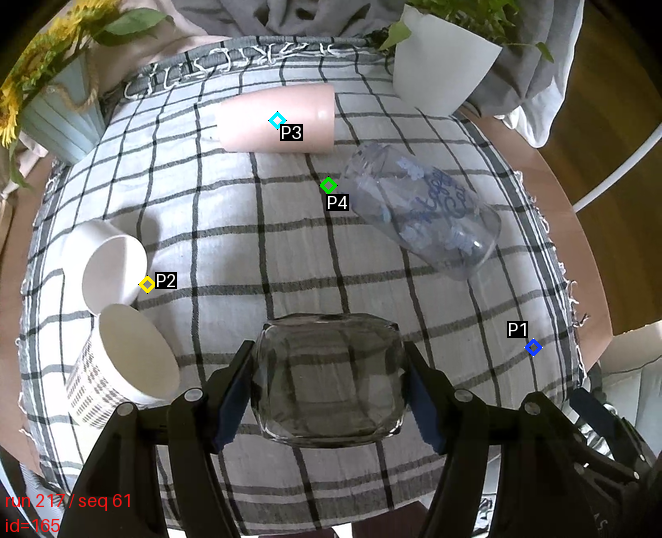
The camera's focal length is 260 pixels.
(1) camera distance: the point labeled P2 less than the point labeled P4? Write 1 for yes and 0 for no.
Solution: 1
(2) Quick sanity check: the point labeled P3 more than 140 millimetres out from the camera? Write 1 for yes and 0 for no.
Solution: 1
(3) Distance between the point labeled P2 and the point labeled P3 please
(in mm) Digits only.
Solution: 179
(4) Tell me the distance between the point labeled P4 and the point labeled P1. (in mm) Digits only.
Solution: 268
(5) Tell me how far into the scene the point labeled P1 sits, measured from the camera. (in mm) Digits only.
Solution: 194
